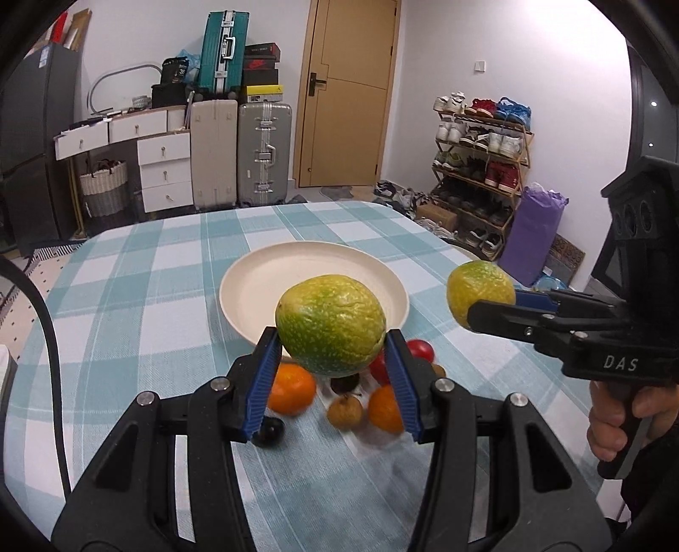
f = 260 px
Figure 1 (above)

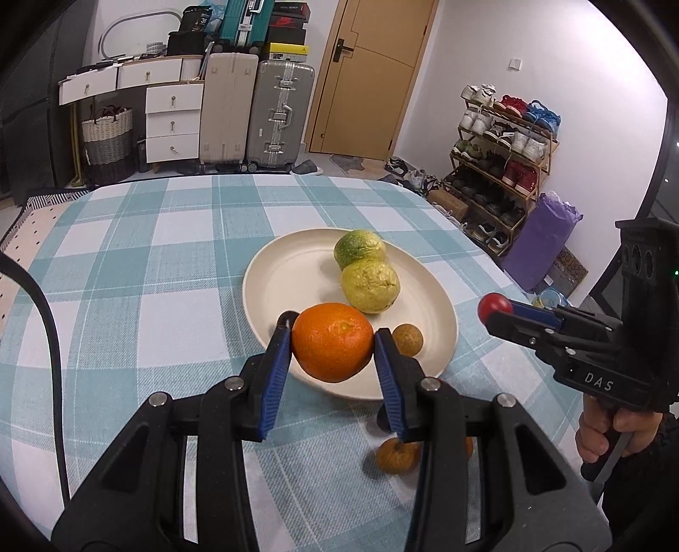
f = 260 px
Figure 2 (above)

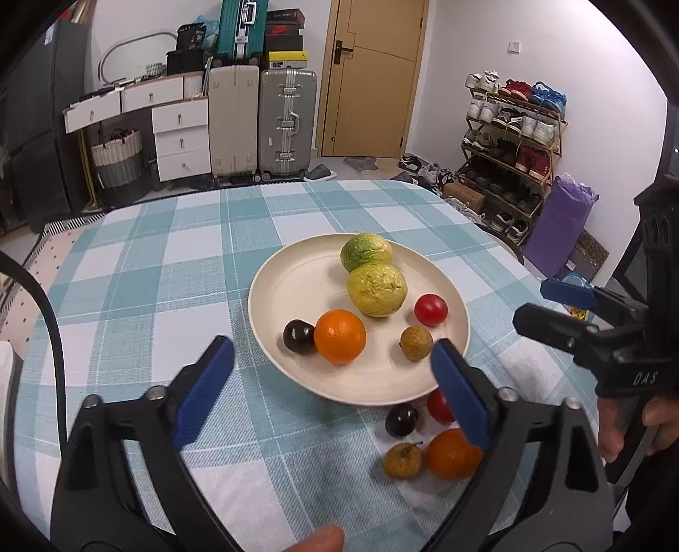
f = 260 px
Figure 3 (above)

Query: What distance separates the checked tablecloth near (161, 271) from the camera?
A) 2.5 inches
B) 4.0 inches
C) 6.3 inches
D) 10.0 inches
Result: D)
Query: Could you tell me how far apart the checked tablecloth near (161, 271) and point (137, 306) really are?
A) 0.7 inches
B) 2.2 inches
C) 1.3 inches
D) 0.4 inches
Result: B)
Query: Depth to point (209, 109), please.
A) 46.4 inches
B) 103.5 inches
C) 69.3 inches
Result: A)
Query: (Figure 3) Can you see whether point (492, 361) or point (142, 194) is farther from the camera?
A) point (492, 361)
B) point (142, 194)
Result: B)
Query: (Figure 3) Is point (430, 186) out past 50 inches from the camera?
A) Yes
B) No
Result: A)
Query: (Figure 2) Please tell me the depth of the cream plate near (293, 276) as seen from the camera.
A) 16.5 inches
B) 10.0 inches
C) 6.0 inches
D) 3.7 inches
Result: B)
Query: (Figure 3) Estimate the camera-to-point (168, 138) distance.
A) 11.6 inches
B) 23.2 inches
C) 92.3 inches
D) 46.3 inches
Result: D)
